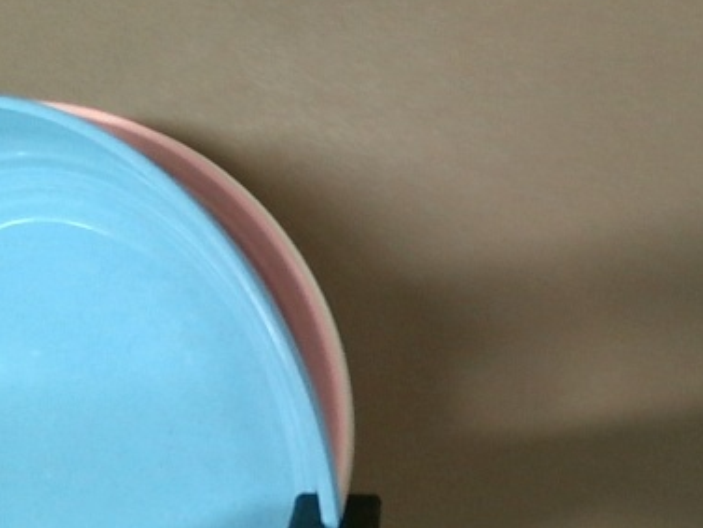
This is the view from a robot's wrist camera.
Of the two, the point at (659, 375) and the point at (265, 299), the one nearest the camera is the point at (265, 299).
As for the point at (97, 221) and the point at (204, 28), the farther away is the point at (204, 28).
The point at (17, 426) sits 198 mm from the camera.
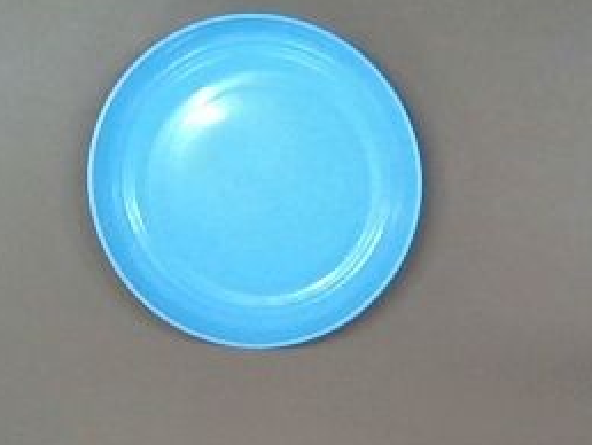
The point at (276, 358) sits 569 mm from the camera.
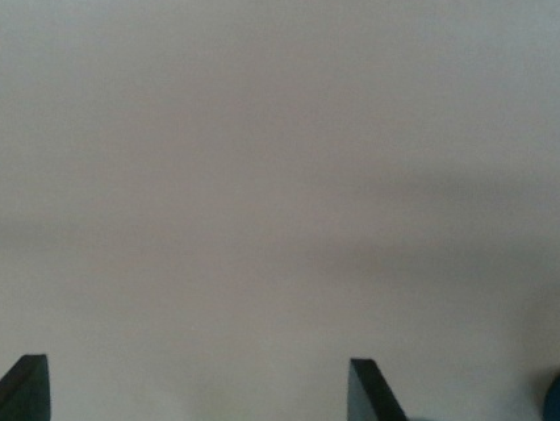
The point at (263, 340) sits 655 mm from the camera.
